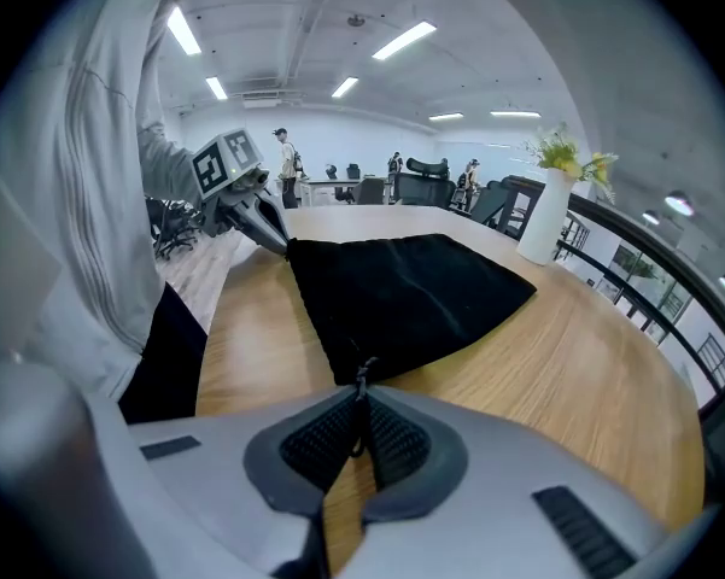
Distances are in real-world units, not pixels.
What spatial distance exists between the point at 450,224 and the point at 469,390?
0.556m

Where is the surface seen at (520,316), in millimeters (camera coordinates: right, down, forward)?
(205, 34, 190)

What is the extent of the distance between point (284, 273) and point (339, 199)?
166.44 inches

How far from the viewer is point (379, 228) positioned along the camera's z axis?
429 mm

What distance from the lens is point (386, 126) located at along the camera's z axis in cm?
435.7

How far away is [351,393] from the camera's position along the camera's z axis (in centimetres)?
9.6

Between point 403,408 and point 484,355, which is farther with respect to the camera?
point 484,355

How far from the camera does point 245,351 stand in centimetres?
13.3

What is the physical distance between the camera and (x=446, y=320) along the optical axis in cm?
17.2

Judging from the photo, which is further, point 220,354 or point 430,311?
point 430,311

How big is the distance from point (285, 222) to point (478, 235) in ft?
1.684

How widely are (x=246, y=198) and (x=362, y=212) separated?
15.79 inches

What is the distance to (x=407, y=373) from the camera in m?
0.131

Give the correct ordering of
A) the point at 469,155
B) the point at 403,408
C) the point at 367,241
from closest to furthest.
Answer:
the point at 403,408
the point at 367,241
the point at 469,155

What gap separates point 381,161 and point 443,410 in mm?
6300

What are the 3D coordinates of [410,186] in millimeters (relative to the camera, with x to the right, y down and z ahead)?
(409, -883, 1415)

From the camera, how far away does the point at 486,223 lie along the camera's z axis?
4.718 ft

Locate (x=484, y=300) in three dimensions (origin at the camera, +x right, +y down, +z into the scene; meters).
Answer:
(0.155, 0.014, 0.206)

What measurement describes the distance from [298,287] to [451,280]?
0.201 metres

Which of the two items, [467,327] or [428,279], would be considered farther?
[428,279]

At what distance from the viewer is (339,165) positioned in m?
4.761

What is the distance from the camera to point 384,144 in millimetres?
4655

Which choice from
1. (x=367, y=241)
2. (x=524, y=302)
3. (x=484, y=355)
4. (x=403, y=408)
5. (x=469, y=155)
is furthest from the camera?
(x=469, y=155)
